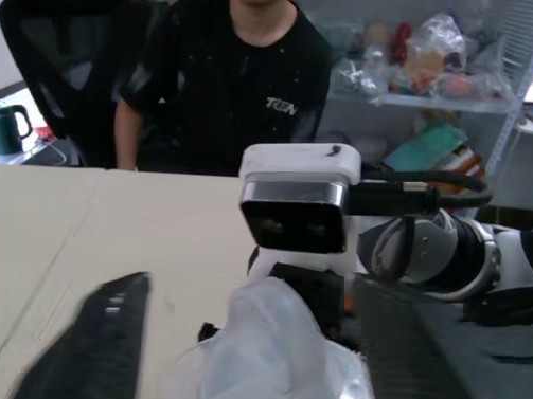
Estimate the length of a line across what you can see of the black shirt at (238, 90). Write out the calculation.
True size ~ 43.7 cm
Edge pixels: (132, 74), (325, 103)
Apparent size = sqrt((325 - 132)**2 + (103 - 74)**2) = 195 px
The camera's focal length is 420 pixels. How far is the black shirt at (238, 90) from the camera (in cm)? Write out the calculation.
Distance = focal length * true size / apparent size = 420 * 43.7 / 195 = 94.1 cm
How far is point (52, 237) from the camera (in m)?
0.524
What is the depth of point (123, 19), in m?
0.960
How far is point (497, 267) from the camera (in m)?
0.300
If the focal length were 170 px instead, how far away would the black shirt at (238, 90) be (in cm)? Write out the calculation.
Distance = focal length * true size / apparent size = 170 * 43.7 / 195 = 38.1 cm
